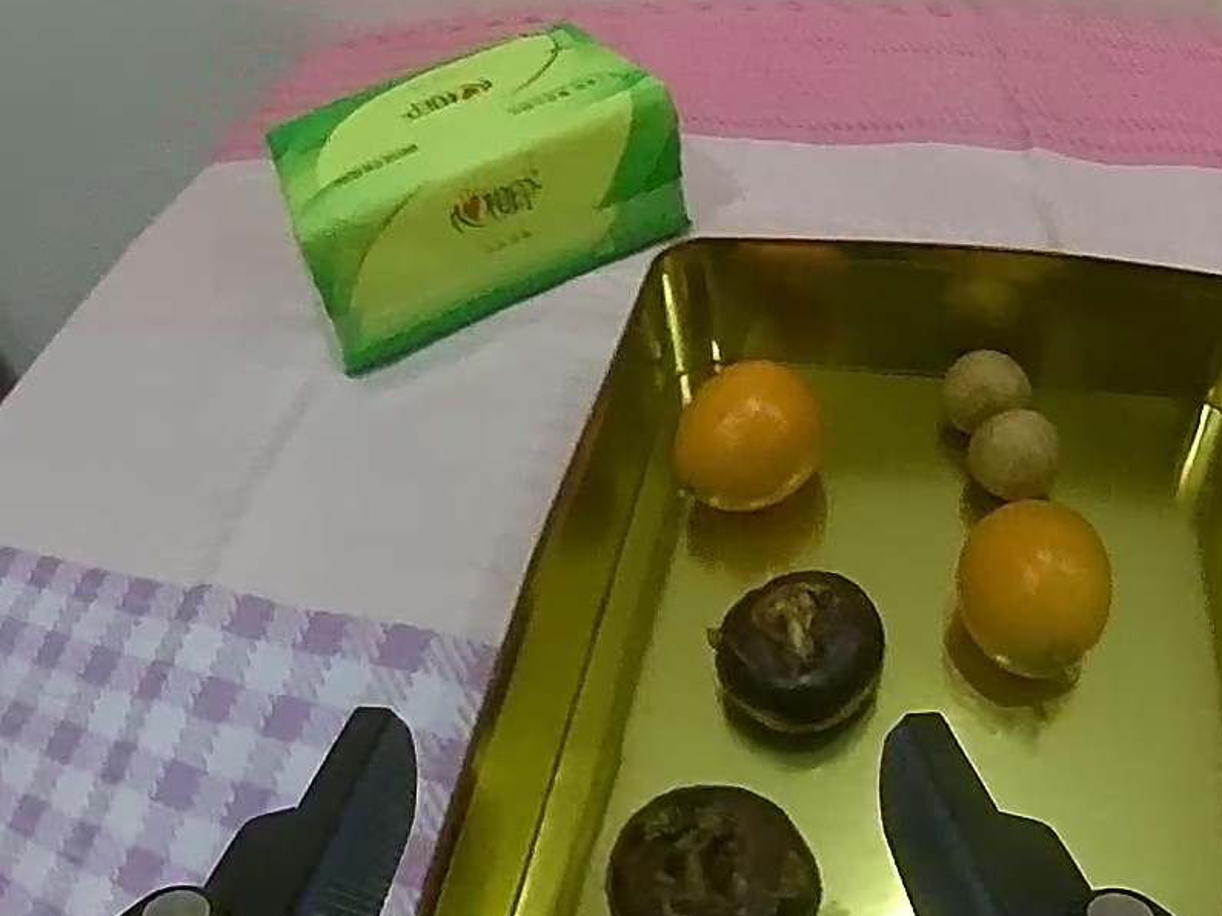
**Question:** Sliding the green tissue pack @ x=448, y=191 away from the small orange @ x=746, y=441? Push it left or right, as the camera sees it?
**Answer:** Left

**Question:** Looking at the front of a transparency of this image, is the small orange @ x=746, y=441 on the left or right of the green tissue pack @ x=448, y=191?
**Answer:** Right

